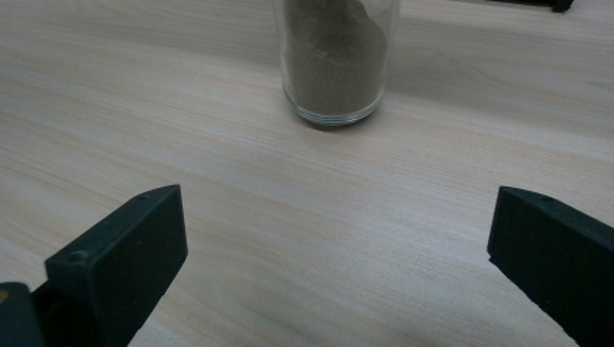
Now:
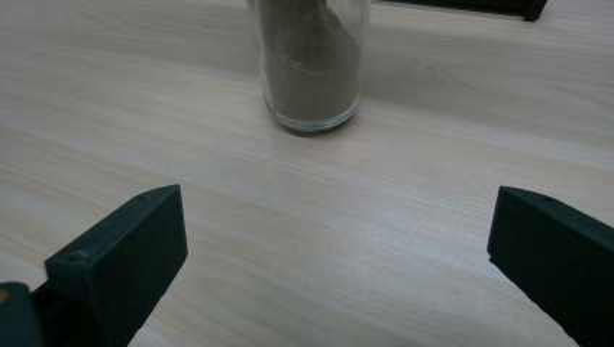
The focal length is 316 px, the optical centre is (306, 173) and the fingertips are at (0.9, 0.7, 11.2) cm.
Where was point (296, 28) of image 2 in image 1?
[321, 16]
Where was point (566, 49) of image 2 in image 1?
[600, 42]
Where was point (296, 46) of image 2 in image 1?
[321, 35]
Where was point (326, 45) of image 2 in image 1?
[352, 35]
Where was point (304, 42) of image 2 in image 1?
[330, 31]
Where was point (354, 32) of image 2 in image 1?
[380, 22]
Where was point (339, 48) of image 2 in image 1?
[365, 38]
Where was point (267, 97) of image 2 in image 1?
[287, 89]
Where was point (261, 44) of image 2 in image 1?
[284, 32]
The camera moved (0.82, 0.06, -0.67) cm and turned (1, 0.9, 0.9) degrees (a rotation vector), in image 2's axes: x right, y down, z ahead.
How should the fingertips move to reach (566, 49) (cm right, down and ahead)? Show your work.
Match in image 1: (600, 42)
Lens distortion: small
With the camera's turn undone = (600, 42) rotated by (-1, -0.9, -0.9) degrees = (587, 46)
Shift in x = 587 - 566 = 21 px
Pixels from centre = 587 - 306 = 281 px
Depth = (focal length * move right - pixels from centre * move ahead) / shift = (316 * 0.82 - 281 * (-0.67)) / 21 = (259.12 - (-188.27)) / 21 = 447.39 / 21 = 21.3 cm
Right of the camera ~ 17.7 cm
Down from the camera ~ -8.4 cm
Offset = (right, down, depth) - fingertips = (17.7, -8.4, 21.3) - (0.9, 0.7, 11.2) = (16.8, -9.1, 10.1) cm
Between the fingers? no
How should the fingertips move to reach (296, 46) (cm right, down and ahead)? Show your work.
Match in image 1: (321, 35)
Lens distortion: small
With the camera's turn undone = (321, 35) rotated by (-1, -0.9, -0.9) degrees = (314, 41)
Shift in x = 314 - 296 = 18 px
Pixels from centre = 314 - 306 = 8 px
Depth = (focal length * move right - pixels from centre * move ahead) / shift = (316 * 0.82 - 8 * (-0.67)) / 18 = (259.12 - (-5.36)) / 18 = 264.48 / 18 = 14.7 cm
Right of the camera = (x - centre x) * depth / focal length = (296 - 306) * 14.7 / 316 = -0.5 cm
Down from the camera = (y - centre y) * depth / focal length = (46 - 173) * 14.7 / 316 = -5.9 cm
Offset = (right, down, depth) - fingertips = (-0.5, -5.9, 14.7) - (0.9, 0.7, 11.2) = (-1.4, -6.6, 3.5) cm
Between the fingers? no
